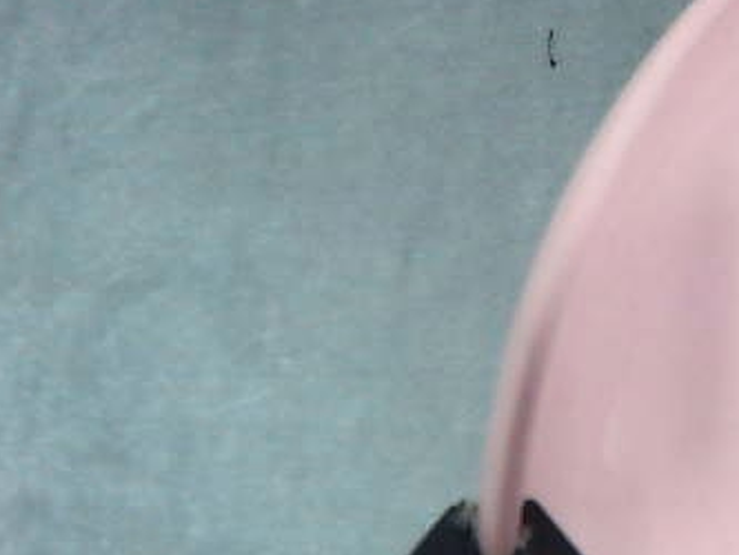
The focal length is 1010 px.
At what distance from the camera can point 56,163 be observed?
515 millimetres

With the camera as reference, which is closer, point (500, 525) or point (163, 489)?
point (500, 525)

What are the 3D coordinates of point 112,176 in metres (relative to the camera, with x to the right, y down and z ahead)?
(-0.120, -0.048, 0.499)

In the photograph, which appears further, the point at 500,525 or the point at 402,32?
the point at 402,32

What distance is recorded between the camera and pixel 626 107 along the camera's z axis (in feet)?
0.464

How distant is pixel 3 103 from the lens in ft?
1.759

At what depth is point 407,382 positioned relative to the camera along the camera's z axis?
41.5 centimetres

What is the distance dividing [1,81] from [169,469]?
0.222m

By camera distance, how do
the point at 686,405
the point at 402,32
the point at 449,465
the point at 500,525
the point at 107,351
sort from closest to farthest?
the point at 500,525 < the point at 686,405 < the point at 449,465 < the point at 402,32 < the point at 107,351

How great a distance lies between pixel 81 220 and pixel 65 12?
10.7 cm

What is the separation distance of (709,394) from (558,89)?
0.927 ft

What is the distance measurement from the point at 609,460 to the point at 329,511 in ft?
1.008

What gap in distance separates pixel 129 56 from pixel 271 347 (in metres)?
0.164

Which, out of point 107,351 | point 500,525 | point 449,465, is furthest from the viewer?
point 107,351

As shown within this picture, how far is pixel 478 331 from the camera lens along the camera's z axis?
40.4 centimetres

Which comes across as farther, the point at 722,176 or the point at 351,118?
the point at 351,118

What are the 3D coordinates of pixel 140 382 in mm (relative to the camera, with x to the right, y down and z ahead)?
(-103, 48, 475)

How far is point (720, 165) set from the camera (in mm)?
138

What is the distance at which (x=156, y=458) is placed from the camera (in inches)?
18.31

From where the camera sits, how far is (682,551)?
0.135 meters

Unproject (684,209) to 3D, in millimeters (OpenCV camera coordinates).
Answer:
(43, -9, 136)

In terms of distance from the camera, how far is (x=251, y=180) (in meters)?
0.463

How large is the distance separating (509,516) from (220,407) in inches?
13.84
